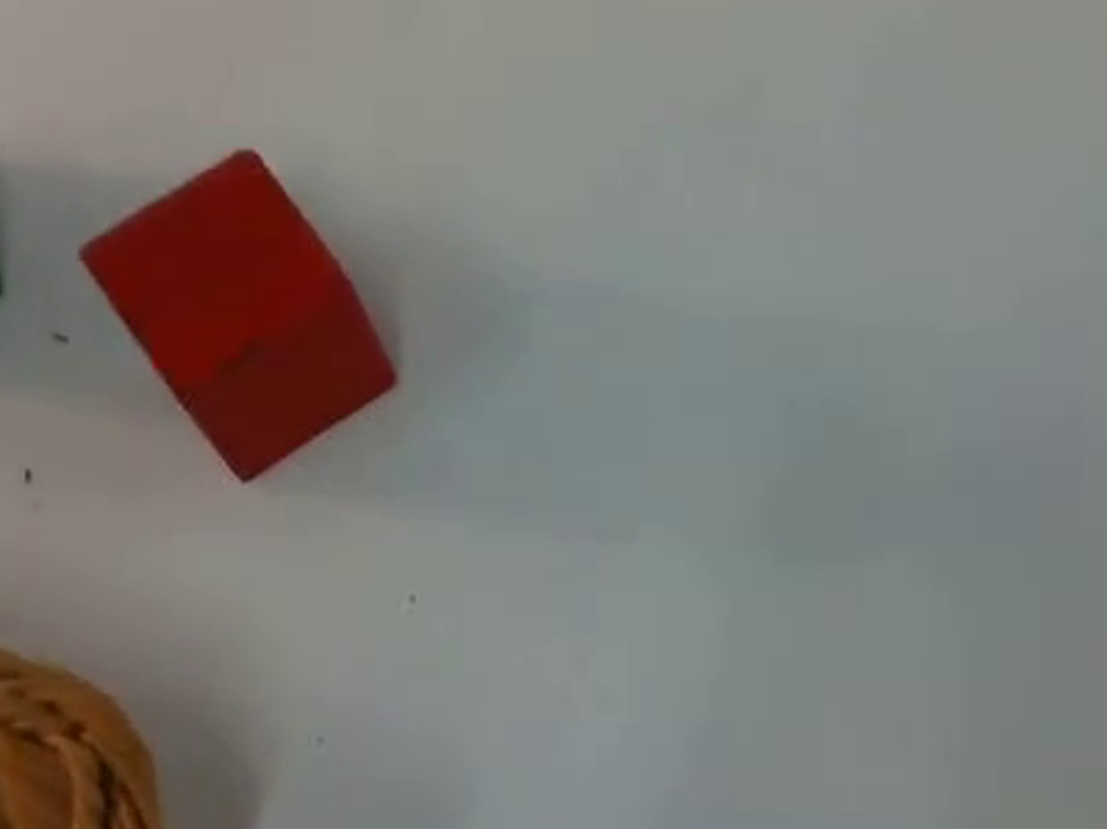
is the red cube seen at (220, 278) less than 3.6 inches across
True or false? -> True.
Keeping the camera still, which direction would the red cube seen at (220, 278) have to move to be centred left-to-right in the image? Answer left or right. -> Right.
